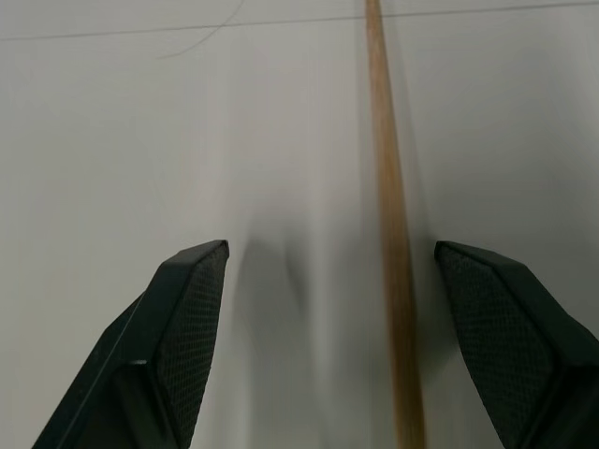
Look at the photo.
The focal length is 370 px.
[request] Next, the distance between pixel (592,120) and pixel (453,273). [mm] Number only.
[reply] 77
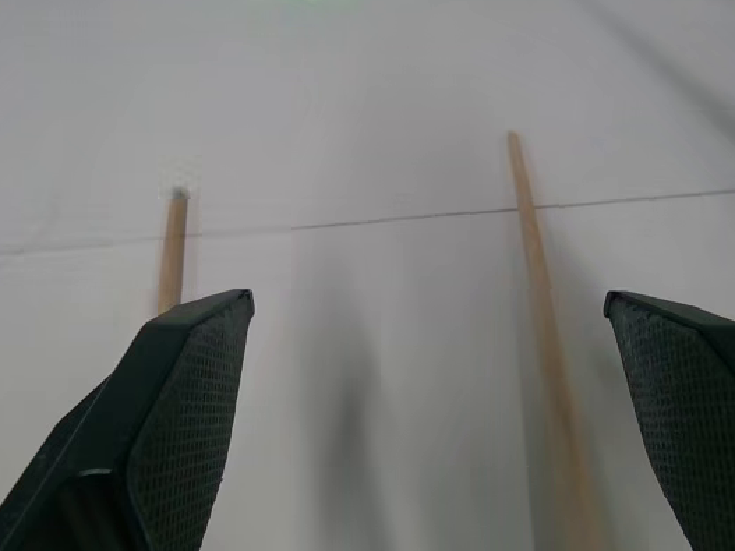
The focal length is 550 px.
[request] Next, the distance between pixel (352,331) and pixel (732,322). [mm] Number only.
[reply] 126
